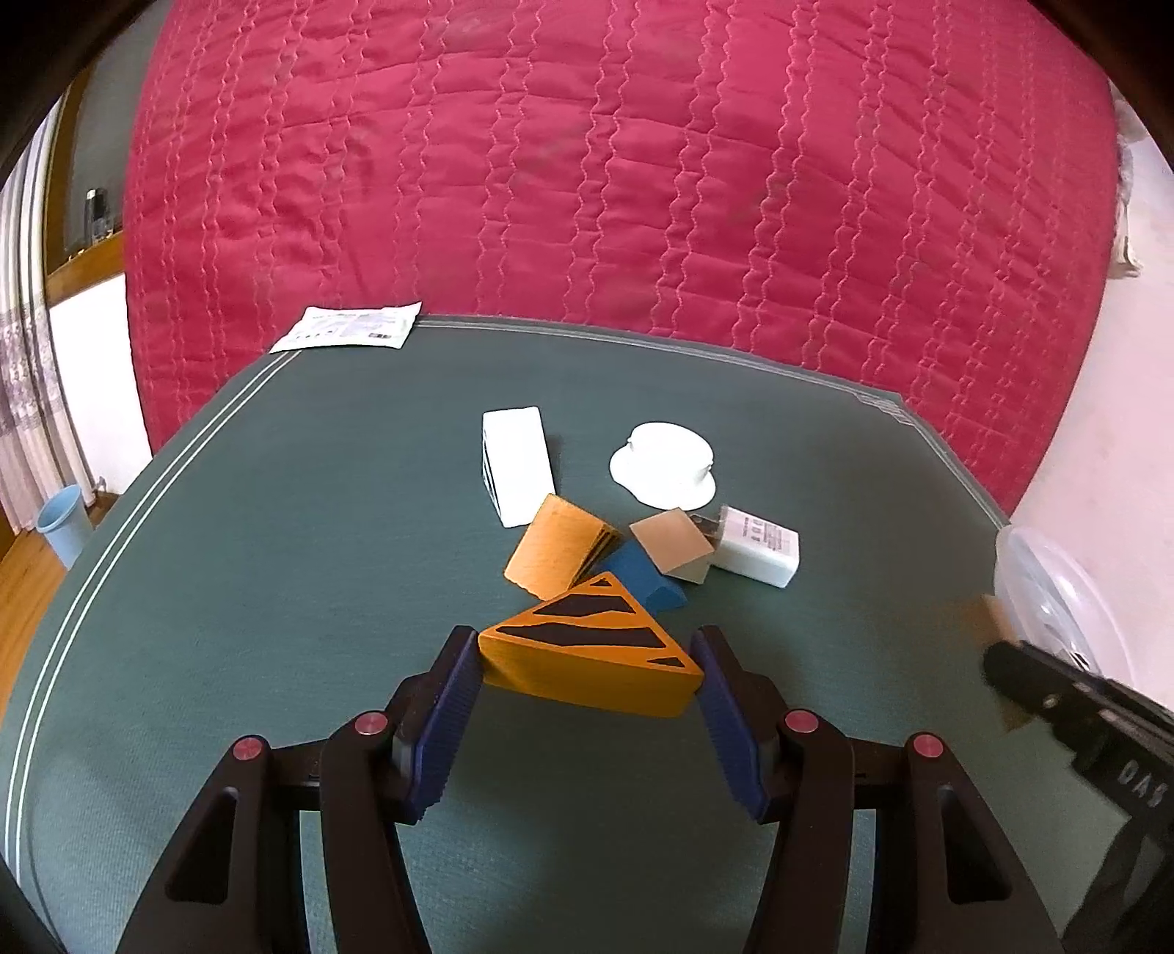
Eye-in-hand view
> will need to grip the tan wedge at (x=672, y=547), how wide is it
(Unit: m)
Approximately 0.038 meters.
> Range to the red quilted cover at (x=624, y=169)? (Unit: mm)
Estimated at 374 millimeters.
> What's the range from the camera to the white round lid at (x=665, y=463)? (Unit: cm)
I'd estimate 24.9 centimeters.
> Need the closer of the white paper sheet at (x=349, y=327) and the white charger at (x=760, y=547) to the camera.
The white charger is in front.
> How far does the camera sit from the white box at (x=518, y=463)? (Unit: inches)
Roughly 9.0 inches from the viewpoint.
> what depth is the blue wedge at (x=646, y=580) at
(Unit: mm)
It's 191 millimeters away.
